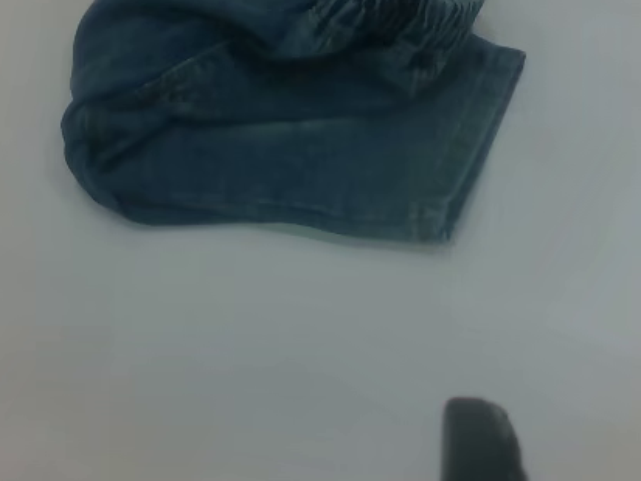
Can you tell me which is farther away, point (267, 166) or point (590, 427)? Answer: point (267, 166)
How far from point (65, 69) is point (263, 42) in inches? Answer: 6.0
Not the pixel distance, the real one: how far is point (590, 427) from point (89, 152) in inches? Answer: 12.5
